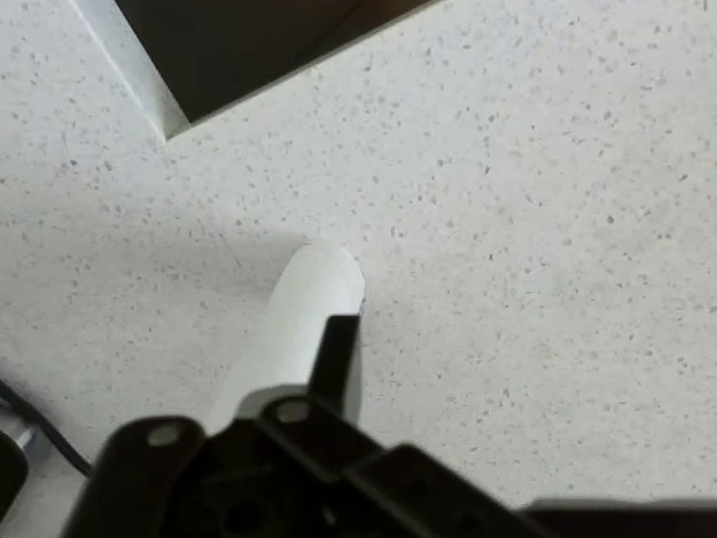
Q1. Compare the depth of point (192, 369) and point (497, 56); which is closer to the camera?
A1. point (497, 56)

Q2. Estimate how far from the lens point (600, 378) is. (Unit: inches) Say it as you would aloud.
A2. sixteen inches

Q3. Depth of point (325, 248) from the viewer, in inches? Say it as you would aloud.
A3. fifteen inches

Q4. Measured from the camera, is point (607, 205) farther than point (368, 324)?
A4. no

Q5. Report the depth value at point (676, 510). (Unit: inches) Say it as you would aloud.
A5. four inches

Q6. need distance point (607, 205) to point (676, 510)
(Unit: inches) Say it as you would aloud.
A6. eleven inches

